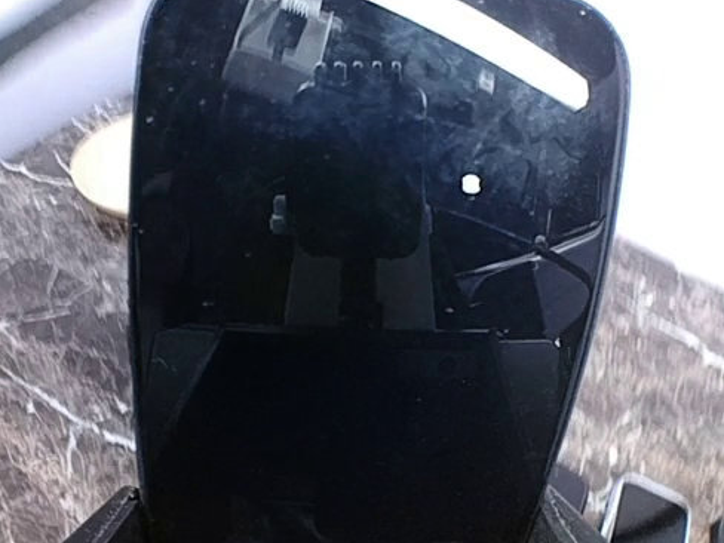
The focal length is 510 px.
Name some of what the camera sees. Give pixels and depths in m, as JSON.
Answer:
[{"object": "phone", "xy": [374, 244], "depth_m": 0.068}]

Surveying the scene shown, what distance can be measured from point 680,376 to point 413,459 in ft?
1.597

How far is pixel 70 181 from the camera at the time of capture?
48.8cm

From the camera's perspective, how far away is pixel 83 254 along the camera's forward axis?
1.371 feet

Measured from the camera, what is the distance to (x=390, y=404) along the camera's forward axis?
7.3 centimetres

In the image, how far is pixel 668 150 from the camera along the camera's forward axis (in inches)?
20.96

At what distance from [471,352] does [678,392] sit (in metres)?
0.470

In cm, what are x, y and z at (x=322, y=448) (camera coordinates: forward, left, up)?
(7.5, 0.6, -2.7)

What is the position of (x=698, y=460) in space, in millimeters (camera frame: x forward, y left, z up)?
(368, -303, -169)

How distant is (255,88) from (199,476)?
60mm

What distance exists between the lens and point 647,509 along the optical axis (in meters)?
0.317

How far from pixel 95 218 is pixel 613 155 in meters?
0.492

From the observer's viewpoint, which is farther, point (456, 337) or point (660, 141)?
point (660, 141)

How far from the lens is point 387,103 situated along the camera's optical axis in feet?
0.210

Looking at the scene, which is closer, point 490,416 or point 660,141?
point 490,416

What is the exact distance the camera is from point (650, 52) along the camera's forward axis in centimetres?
48.1

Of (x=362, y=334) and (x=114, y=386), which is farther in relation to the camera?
(x=114, y=386)

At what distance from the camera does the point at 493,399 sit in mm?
74
